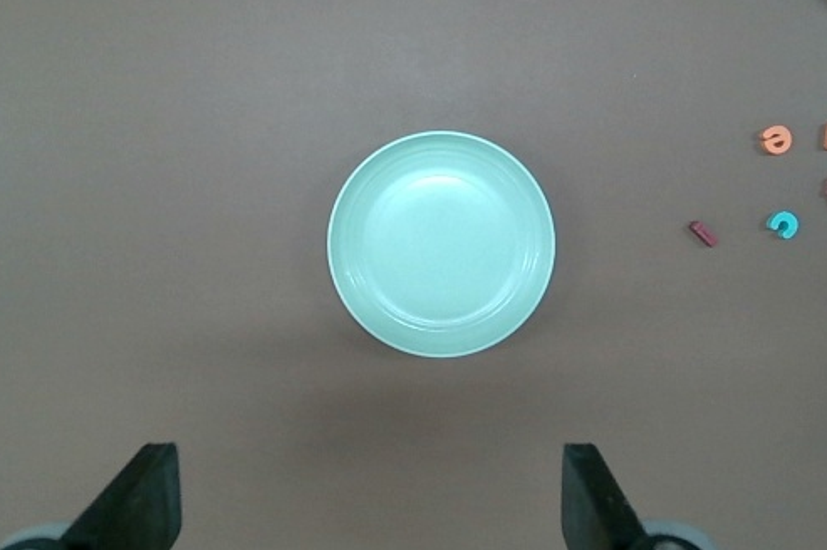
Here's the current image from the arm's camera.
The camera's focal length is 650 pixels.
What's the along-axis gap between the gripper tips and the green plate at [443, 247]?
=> around 42.1cm
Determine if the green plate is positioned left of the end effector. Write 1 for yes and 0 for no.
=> 0
